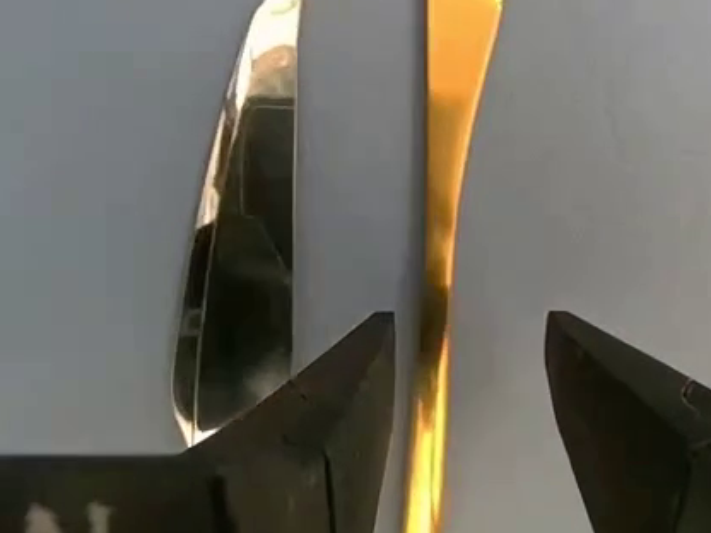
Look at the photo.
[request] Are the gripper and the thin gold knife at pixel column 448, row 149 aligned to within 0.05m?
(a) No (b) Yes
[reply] b
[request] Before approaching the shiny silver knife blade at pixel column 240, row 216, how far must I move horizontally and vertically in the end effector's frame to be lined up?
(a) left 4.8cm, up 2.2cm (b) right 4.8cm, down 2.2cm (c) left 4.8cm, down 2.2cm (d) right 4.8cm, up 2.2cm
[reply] a
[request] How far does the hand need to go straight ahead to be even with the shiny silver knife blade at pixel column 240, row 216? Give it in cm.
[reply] 1.0cm.
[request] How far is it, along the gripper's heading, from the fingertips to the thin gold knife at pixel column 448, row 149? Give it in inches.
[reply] 0.6in.
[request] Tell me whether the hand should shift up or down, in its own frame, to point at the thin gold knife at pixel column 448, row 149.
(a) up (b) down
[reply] a
